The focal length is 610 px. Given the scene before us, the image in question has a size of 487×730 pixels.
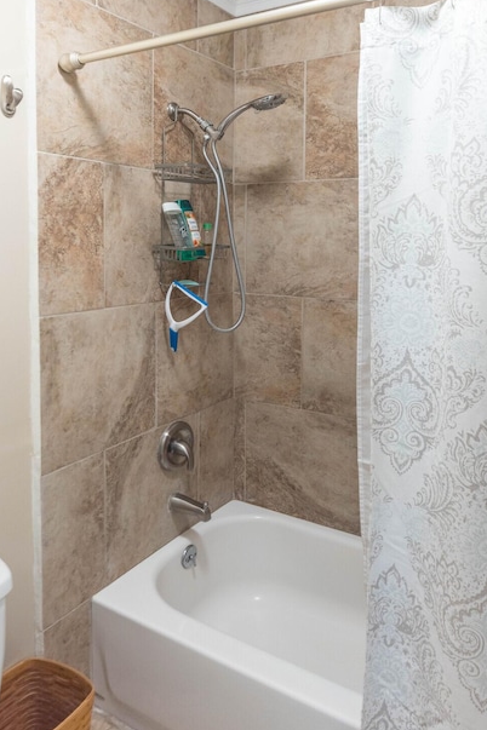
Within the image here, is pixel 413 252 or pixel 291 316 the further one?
pixel 291 316

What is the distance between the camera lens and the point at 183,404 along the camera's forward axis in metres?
2.14

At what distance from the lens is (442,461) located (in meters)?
1.18

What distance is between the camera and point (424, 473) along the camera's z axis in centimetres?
121

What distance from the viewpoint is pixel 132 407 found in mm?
1880

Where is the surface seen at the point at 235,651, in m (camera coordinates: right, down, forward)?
(-0.02, 0.73, 1.63)

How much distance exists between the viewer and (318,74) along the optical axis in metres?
2.07

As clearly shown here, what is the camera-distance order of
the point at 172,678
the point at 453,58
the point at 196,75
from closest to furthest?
the point at 453,58 < the point at 172,678 < the point at 196,75

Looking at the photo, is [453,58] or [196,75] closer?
[453,58]

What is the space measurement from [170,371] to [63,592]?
737 mm

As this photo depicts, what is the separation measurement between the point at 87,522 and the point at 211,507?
72cm

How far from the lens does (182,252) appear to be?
72.8 inches

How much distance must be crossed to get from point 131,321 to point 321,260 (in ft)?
2.48

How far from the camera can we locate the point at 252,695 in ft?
5.14

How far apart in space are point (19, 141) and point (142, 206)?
1.56 ft

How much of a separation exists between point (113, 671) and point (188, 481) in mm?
636

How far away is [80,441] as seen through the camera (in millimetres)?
1708

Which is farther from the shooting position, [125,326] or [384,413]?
[125,326]

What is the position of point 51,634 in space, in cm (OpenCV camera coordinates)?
(-53, 74, 171)

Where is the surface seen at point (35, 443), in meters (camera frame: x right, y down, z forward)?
(-0.54, 0.20, 1.58)

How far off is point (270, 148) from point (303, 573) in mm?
1592

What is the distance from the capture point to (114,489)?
1.85m

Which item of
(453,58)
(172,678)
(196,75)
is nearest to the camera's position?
(453,58)
